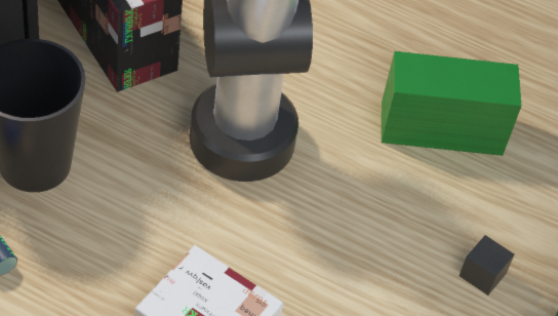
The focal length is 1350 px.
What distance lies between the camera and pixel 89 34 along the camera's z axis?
1167mm

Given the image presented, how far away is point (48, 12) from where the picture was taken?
1.208 metres

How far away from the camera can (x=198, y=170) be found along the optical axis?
3.656ft

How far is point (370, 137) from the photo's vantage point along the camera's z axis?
3.792 ft

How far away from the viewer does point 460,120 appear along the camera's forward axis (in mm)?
1126

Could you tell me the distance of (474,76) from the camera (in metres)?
1.122

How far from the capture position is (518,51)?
1.238m

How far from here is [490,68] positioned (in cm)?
113.0

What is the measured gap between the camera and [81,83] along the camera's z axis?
1.022 metres
